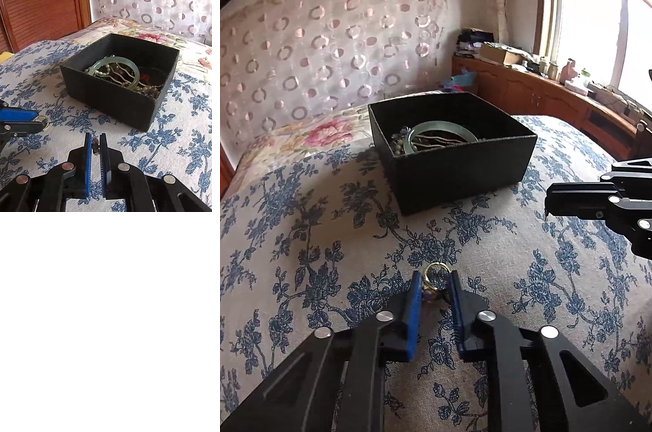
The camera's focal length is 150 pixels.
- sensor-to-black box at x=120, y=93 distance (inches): 6
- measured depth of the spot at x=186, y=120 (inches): 7
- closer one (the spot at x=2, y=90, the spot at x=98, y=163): spot at x=98, y=163
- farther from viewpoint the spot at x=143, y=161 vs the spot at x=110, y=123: spot at x=110, y=123
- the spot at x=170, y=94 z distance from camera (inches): 8
